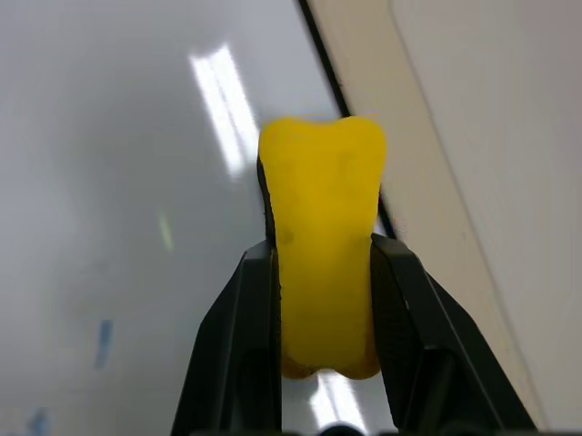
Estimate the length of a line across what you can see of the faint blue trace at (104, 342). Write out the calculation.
True size ≈ 1.3 cm
Edge pixels: (101, 368), (107, 320)
Size in the image = sqrt((107 - 101)^2 + (368 - 320)^2) = 48 px
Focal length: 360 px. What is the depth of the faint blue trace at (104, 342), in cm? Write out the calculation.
Depth = focal length * true size / size in the image = 360 * 1.3 / 48 = 9.8 cm
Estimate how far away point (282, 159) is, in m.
0.094
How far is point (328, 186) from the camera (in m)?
0.093
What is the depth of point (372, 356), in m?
0.086
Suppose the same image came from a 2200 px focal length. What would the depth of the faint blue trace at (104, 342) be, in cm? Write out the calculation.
Depth = focal length * true size / size in the image = 2200 * 1.3 / 48 = 59.6 cm
